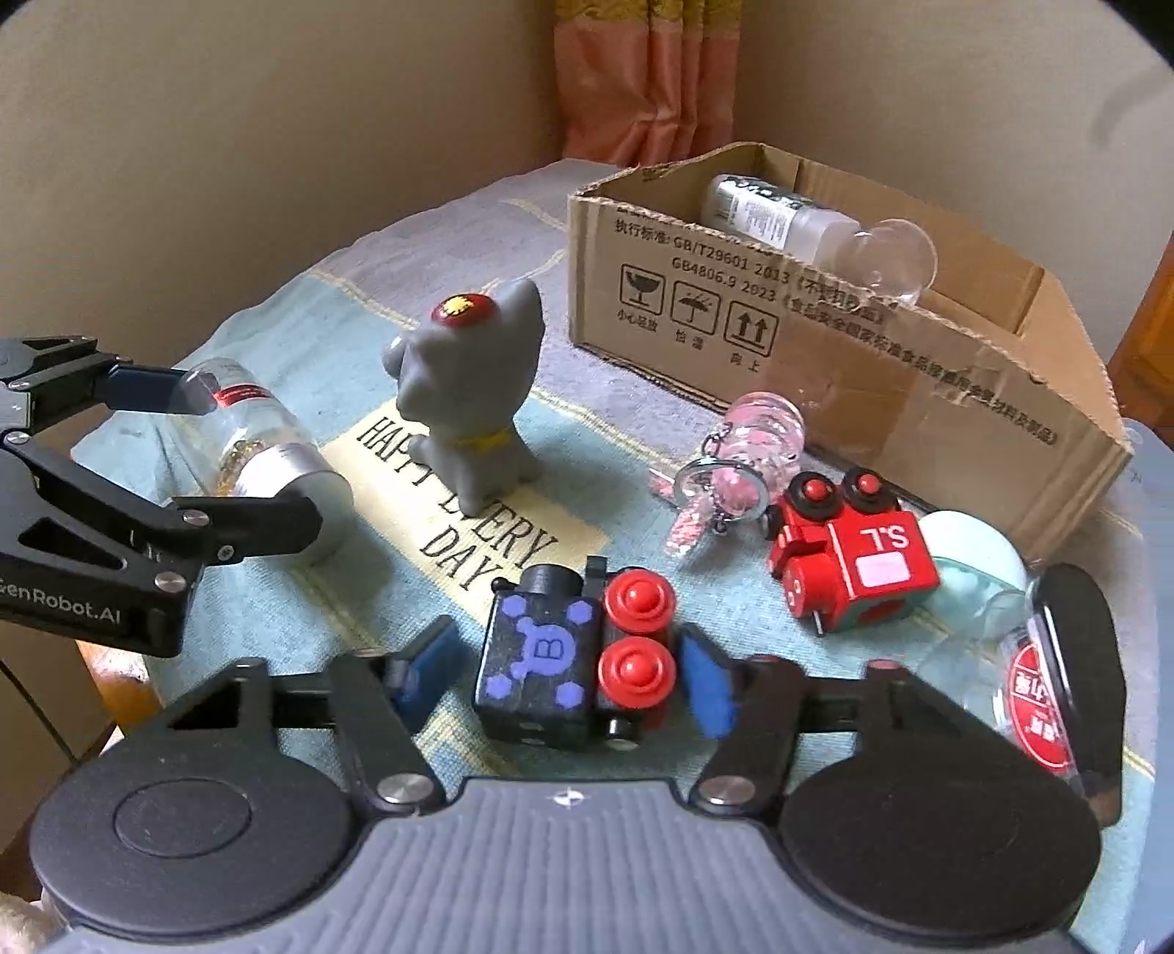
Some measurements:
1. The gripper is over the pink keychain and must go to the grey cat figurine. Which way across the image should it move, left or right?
left
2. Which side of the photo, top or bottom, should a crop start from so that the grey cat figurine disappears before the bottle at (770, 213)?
bottom
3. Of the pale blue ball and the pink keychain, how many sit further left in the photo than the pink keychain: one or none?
none
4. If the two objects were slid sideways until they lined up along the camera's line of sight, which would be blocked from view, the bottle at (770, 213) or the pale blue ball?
the bottle
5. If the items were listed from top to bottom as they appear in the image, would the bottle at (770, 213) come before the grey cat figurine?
yes
